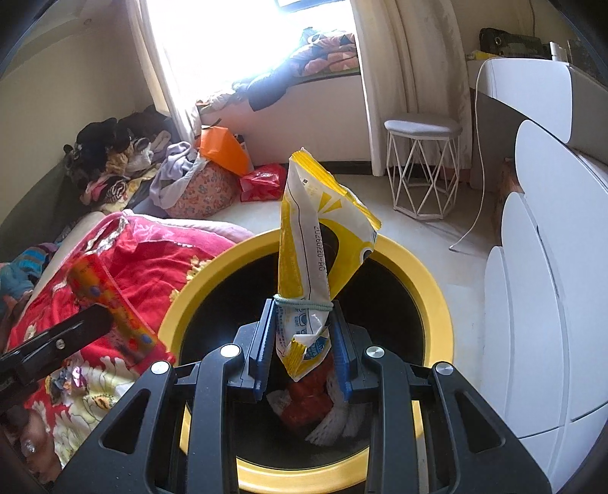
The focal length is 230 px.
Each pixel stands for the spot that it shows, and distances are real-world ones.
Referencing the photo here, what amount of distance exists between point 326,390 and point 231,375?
0.286 meters

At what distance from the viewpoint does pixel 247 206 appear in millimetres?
1476

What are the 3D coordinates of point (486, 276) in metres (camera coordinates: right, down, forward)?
(0.613, 0.089, 0.594)

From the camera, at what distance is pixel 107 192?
124.1 cm

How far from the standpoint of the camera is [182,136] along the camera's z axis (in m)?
1.544

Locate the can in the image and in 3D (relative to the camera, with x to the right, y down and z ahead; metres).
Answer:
[110, 300], at (-0.112, 0.030, 0.099)

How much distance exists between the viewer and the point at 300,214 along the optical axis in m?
0.111

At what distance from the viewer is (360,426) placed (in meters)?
0.254

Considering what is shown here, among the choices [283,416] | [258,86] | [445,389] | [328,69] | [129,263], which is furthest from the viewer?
[258,86]

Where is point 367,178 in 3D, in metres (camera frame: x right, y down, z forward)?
(0.398, -0.440, 1.350)

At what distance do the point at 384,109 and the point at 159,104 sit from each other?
5.668 feet

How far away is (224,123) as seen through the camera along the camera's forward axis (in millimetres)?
1516

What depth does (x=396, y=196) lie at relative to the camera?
3.302 ft

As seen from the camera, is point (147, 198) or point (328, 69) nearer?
point (328, 69)

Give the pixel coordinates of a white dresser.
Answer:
[543,266]

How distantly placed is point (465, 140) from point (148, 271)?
52.30 inches

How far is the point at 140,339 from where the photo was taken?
10.7cm

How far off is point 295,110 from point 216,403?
150.8 cm

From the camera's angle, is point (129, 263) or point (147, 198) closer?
point (129, 263)
